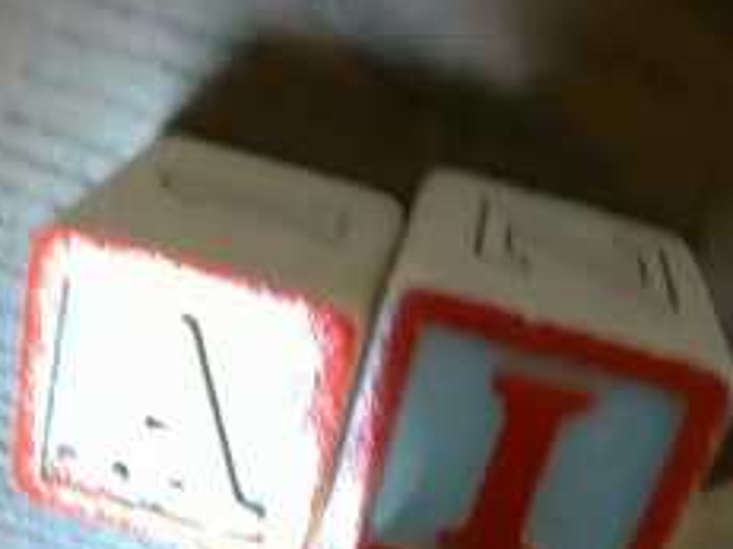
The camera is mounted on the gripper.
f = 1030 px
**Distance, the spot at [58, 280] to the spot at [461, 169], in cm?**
It's about 4 centimeters.

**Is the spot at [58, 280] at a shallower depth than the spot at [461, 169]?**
yes

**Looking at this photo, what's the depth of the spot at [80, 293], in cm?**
Its depth is about 9 centimeters.

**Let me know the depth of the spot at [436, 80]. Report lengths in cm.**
Looks like 11 centimeters.

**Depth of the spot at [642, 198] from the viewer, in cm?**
11 centimeters from the camera.

